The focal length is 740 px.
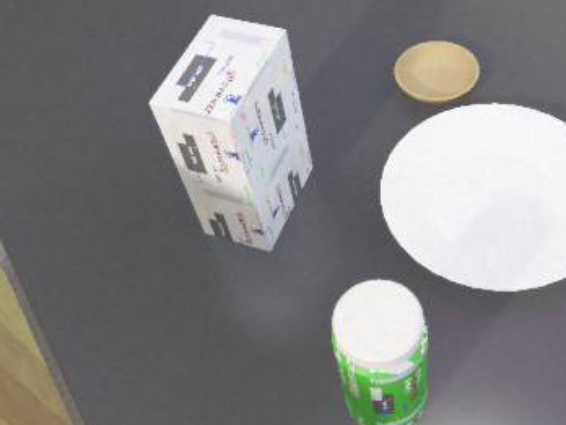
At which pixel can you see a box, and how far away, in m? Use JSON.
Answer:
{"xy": [236, 129], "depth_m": 0.517}

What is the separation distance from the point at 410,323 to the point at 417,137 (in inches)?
10.18

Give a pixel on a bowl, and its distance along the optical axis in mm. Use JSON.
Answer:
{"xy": [436, 72], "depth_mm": 724}

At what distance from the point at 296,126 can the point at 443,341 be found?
0.695 feet

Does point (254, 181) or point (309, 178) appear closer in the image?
point (254, 181)

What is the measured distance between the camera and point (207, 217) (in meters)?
0.631

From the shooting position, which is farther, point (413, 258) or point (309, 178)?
point (309, 178)

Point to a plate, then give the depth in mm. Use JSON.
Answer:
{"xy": [498, 197], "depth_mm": 627}

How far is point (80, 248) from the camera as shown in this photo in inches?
26.38

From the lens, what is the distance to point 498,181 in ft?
2.088

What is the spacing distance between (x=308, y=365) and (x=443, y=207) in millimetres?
179

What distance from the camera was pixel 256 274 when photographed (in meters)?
0.626

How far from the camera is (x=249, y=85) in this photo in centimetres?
52.0

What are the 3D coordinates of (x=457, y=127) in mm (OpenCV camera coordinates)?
(159, -77, 663)

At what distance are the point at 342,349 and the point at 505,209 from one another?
0.813ft

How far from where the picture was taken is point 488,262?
0.588 m

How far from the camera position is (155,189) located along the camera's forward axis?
2.284 feet

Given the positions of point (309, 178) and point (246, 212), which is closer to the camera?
point (246, 212)

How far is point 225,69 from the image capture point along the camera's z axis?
533 mm

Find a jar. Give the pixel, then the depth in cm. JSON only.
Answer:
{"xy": [381, 355], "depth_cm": 43.1}

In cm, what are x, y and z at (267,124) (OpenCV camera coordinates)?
(-1.1, -6.7, 56.3)
